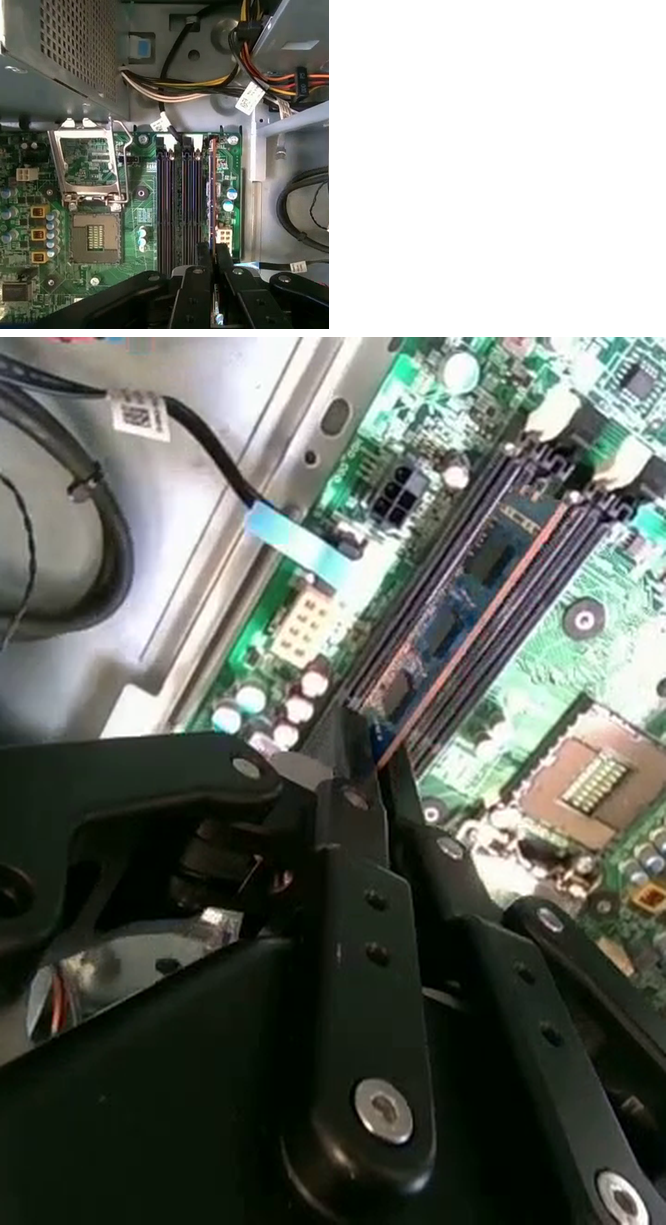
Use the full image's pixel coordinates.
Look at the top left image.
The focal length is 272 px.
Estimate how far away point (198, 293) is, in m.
0.094
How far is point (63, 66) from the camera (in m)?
0.110
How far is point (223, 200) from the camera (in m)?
0.217
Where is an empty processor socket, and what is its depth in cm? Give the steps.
Position in the image: (94, 236)
Endpoints: (71, 238), (119, 238)
Apparent span = 119 - 71 = 48 px
Actual span: about 3.9 cm
Depth = focal length * actual span / apparent span = 272 * 3.9 / 48 = 22.1 cm
